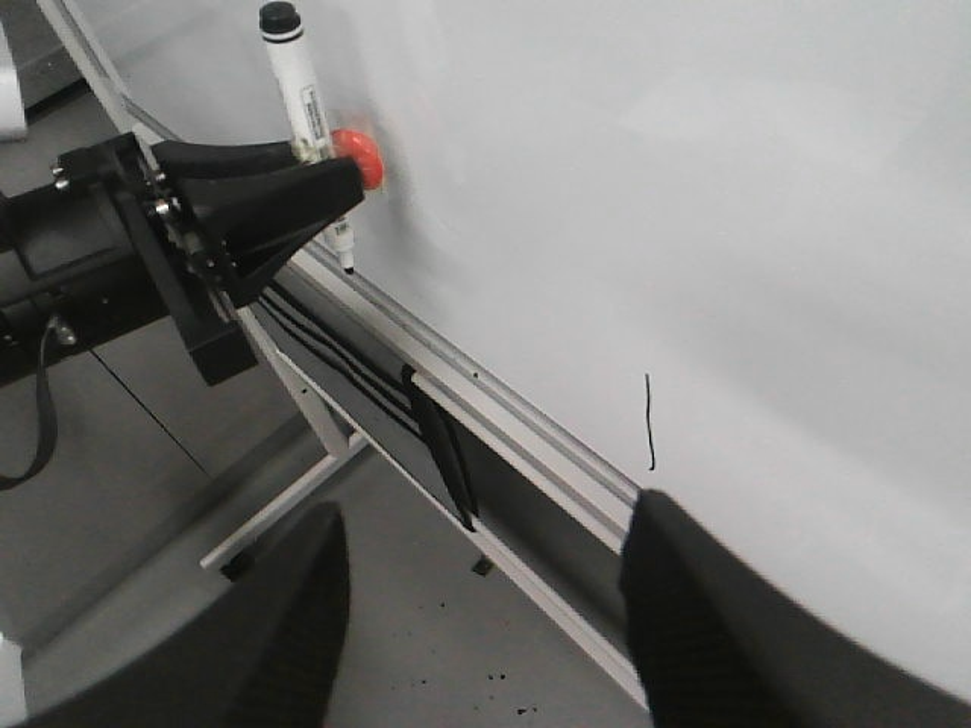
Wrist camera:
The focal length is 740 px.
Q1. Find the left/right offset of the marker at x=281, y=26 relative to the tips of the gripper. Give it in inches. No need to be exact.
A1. Left by 3 inches.

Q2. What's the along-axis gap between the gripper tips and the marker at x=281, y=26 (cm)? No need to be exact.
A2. 18 centimeters.

